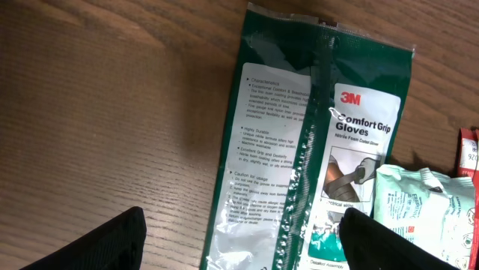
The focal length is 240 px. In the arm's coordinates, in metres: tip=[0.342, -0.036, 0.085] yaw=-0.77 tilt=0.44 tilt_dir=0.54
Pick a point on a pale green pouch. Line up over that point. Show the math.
Pale green pouch: at (424, 199)
Where the gripper would land: (225, 177)
Gap right in the picture: about 0.149 m
Gap up in the picture: about -0.016 m
Picture right, in the arm's axes = (cos(yaw), sin(yaw)) = (cos(-0.77), sin(-0.77)) = (0.718, -0.696)
Picture up, in the arm's axes = (-sin(yaw), cos(yaw)) = (0.696, 0.718)
Move = gap right * picture right + gap up * picture up = 0.149 * (0.718, -0.696) + (-0.016) * (0.696, 0.718) = (0.096, -0.115) m
New position = tip + move = (0.342, -0.036) + (0.096, -0.115) = (0.438, -0.151) m
Distance to move = sqrt(0.096^2 + (-0.115)^2) = 0.150 m
Already lined up (within 0.02 m)? 0.150 >= 0.02, so no
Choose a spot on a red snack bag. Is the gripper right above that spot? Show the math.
Red snack bag: at (468, 168)
Where the gripper would land: (225, 177)
Gap right in the picture: about 0.204 m
Gap up in the picture: about 0.005 m
Picture right, in the arm's axes = (cos(yaw), sin(yaw)) = (cos(-0.77), sin(-0.77)) = (0.718, -0.696)
Picture up, in the arm's axes = (-sin(yaw), cos(yaw)) = (0.696, 0.718)
Move = gap right * picture right + gap up * picture up = 0.204 * (0.718, -0.696) + 0.005 * (0.696, 0.718) = (0.150, -0.138) m
New position = tip + move = (0.342, -0.036) + (0.150, -0.138) = (0.492, -0.174) m
Distance to move = sqrt(0.150^2 + (-0.138)^2) = 0.204 m
Lined up (within 0.02 m)? 0.204 >= 0.02, so no
